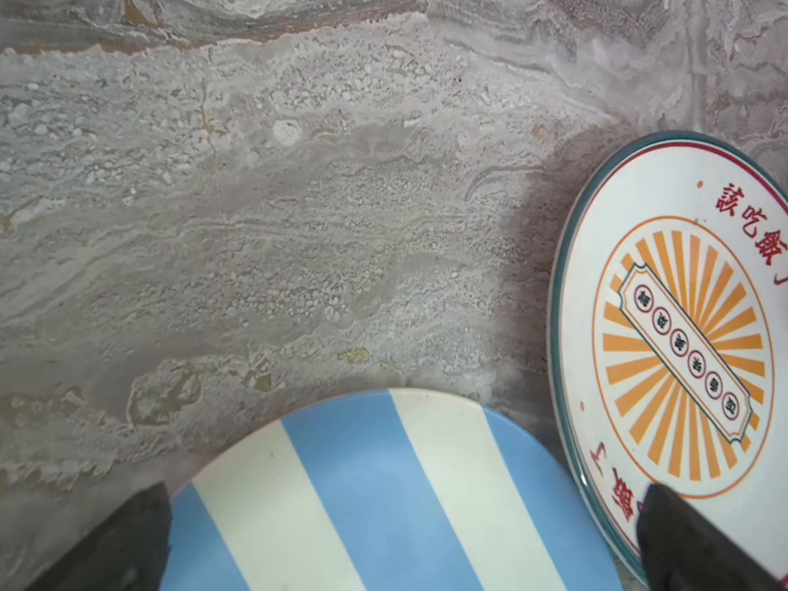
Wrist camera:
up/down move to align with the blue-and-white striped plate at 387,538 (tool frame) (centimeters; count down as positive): 7
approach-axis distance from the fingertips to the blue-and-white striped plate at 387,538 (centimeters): 4
